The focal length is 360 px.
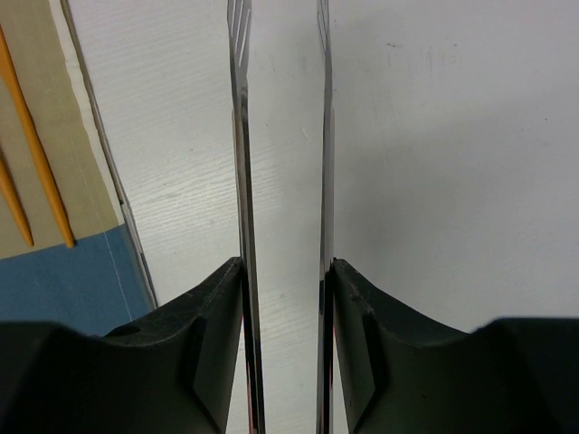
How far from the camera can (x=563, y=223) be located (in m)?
0.27

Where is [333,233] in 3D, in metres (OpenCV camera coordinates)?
(0.036, 0.014, 0.271)

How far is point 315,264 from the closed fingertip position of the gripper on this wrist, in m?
0.13

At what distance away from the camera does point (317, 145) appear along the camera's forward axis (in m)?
0.27

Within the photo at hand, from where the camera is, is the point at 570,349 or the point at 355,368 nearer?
the point at 570,349

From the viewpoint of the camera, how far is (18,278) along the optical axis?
274mm

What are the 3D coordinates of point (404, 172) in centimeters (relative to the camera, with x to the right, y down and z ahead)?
(8.9, -3.2, 26.7)

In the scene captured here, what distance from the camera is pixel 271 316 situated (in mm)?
277

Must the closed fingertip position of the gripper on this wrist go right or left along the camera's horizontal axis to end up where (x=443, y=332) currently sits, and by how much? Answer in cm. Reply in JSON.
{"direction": "right", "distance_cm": 3.2}

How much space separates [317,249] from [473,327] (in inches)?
5.44

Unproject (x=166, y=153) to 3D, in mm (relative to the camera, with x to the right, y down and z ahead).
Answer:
(-90, -47, 267)

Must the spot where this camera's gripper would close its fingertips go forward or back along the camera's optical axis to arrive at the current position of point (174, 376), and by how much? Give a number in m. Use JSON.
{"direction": "back", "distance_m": 0.078}

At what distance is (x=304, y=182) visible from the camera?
0.879 ft

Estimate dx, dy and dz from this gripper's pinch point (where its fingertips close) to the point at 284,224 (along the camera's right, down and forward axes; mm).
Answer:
(-1, -14, 122)

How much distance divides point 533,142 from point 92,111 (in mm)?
331

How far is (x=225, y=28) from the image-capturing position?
0.26 metres

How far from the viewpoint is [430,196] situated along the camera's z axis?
0.27m

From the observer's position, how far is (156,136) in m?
0.27

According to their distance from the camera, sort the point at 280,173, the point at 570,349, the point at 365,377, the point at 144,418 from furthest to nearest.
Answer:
the point at 280,173, the point at 365,377, the point at 144,418, the point at 570,349

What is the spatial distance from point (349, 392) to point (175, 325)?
0.07 meters

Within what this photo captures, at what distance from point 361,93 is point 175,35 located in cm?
14.3

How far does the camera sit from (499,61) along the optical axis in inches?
10.24

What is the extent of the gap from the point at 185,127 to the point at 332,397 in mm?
230

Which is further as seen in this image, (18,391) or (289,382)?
(289,382)

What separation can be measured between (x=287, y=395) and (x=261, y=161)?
0.19 metres

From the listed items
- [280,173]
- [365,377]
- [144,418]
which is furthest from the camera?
[280,173]

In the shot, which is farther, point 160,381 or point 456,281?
point 456,281
